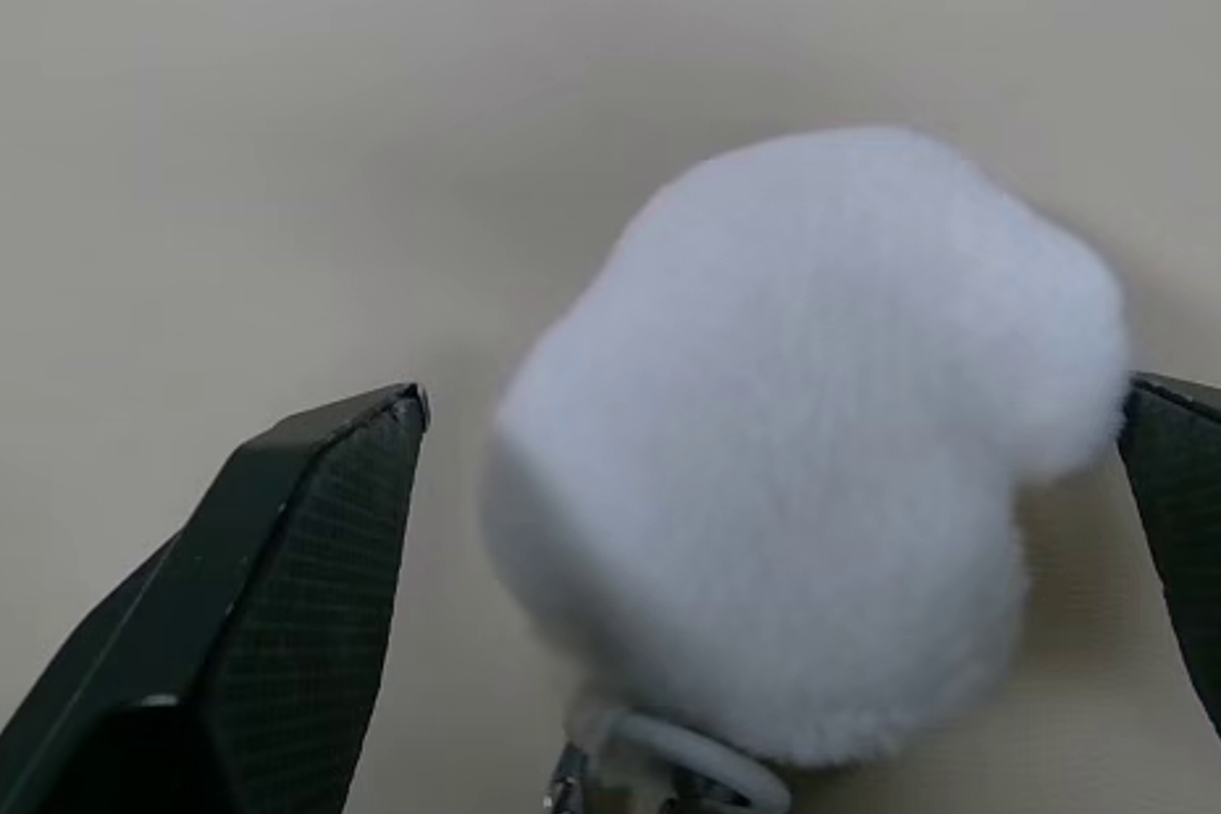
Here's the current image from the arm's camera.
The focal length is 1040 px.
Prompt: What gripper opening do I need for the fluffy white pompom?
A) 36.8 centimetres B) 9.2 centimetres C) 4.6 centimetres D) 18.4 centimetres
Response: C

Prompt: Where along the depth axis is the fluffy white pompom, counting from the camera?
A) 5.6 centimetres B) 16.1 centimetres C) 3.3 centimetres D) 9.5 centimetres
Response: D

